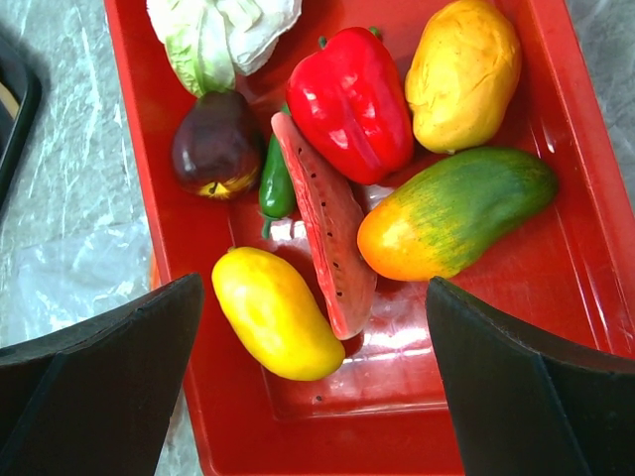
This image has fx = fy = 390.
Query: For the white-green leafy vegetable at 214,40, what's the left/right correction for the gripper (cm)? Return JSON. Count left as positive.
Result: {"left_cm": 7.6}
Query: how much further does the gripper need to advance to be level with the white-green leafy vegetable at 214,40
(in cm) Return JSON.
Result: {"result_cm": 20.7}
